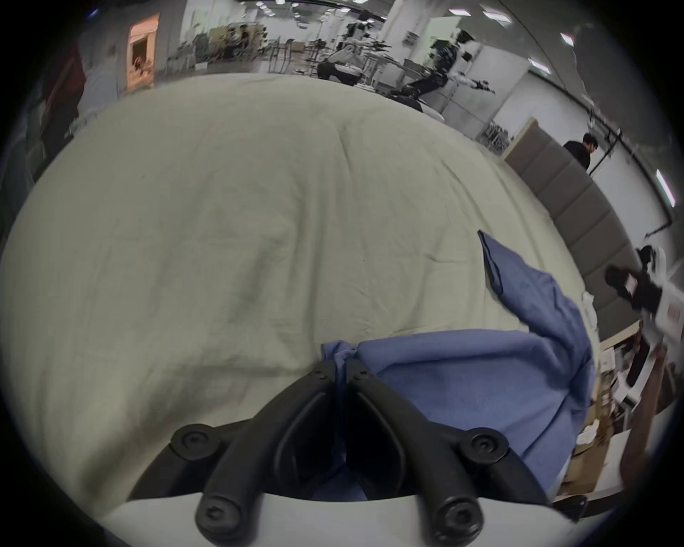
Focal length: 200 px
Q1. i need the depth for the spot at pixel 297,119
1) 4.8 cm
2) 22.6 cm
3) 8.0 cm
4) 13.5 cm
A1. 2)

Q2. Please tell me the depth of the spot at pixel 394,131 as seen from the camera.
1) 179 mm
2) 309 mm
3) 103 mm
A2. 2)

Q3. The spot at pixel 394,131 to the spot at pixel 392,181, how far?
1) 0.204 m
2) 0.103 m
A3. 1)

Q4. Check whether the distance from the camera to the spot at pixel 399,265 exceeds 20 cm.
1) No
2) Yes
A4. 1)

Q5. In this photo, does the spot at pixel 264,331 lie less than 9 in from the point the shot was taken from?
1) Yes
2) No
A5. 1)

